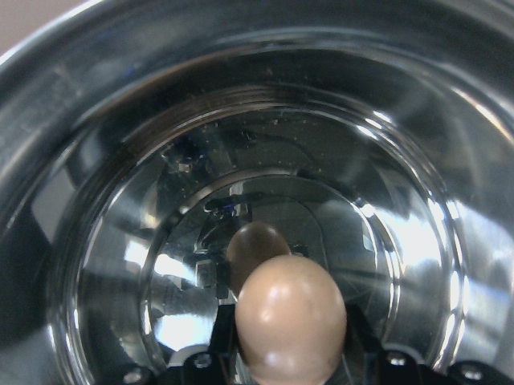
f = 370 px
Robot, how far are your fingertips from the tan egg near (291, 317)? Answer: ~1.6 inches
